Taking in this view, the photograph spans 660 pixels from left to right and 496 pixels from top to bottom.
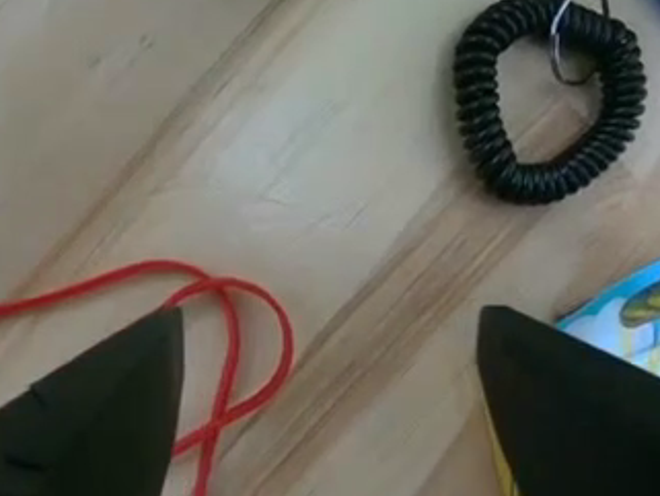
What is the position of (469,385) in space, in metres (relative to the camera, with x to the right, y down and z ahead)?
(0.033, 0.033, 0.165)

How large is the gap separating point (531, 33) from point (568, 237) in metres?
0.051

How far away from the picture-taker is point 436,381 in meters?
0.162

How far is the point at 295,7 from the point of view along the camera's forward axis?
141 mm

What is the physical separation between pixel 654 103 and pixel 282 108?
0.331 ft

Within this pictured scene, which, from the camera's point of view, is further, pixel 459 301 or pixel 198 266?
pixel 459 301

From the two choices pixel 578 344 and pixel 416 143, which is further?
pixel 416 143

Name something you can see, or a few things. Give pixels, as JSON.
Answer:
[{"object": "thin red rubber band", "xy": [97, 282]}]

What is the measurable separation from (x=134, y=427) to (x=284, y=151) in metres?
0.078

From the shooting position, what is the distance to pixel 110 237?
131 millimetres

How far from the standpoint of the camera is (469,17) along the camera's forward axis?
156mm

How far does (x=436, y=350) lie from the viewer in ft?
0.528

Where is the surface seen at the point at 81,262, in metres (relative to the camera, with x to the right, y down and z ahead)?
(-0.050, 0.003, 0.130)

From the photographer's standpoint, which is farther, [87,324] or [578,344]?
[87,324]

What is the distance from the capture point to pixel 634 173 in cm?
17.7

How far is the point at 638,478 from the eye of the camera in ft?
0.238

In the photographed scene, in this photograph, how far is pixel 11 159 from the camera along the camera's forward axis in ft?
0.405
